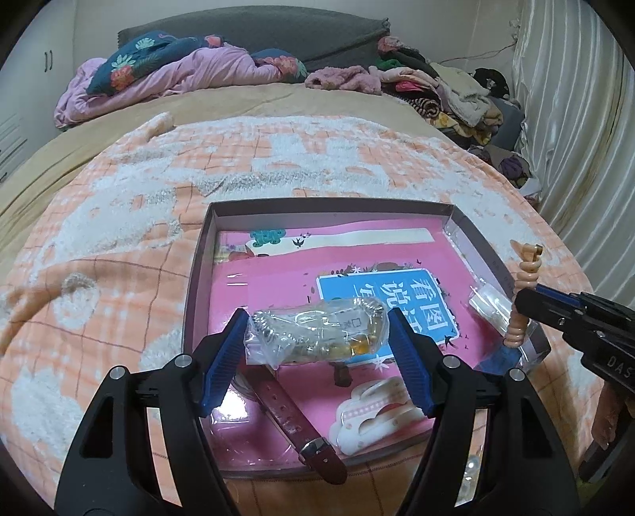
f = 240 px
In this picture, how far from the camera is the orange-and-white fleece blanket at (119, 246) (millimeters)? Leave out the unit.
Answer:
206
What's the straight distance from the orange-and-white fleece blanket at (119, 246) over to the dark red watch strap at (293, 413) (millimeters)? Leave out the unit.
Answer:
248
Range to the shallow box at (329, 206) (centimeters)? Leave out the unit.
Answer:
26
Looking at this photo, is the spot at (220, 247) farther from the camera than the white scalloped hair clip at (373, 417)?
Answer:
Yep.
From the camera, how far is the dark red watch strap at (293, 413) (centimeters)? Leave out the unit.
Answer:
10
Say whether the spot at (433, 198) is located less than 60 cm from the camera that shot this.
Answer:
Yep.
